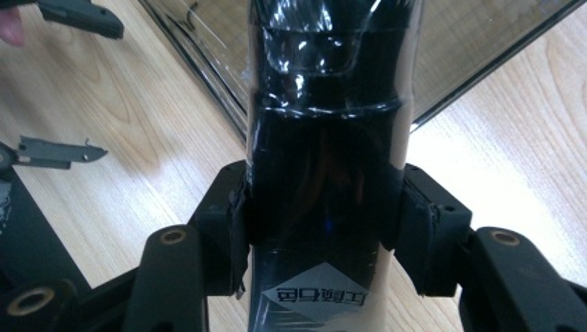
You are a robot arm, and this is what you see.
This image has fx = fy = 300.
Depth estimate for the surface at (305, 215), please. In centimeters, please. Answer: 7.1cm
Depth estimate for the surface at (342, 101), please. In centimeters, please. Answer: 6.3cm
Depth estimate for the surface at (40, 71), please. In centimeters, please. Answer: 22.6cm
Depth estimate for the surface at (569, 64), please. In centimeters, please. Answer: 16.8cm
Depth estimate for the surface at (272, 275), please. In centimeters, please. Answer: 7.8cm
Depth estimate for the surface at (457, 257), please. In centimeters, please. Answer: 6.9cm
